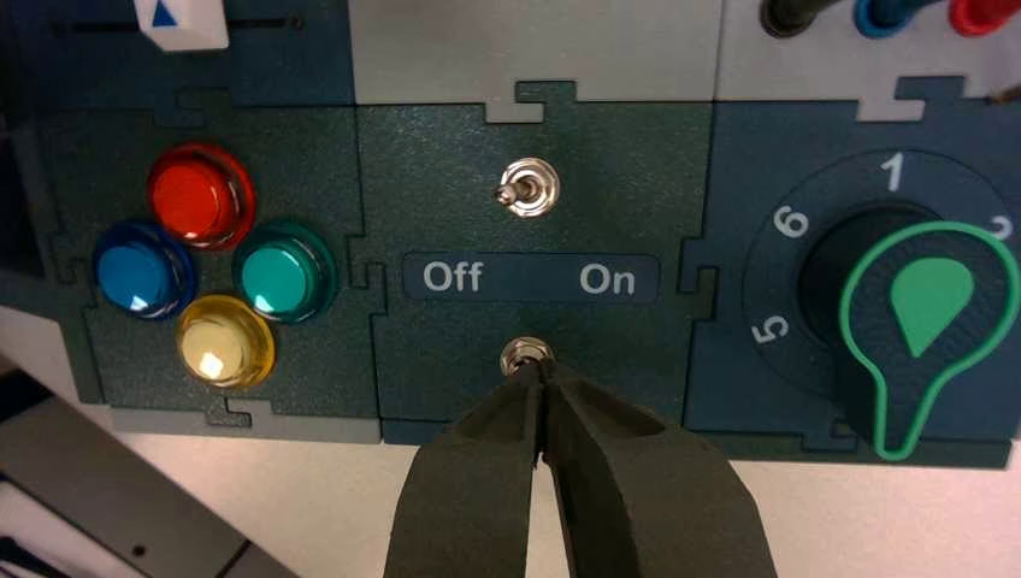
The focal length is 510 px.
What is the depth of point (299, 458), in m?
0.198
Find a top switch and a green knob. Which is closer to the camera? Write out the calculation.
Top switch: at (526, 190), depth: about 14.5 cm
Green knob: at (925, 316), depth: about 12.5 cm
Depths: 12.5 < 14.5
Closer to the camera: green knob
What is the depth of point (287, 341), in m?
0.164
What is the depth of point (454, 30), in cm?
13.6
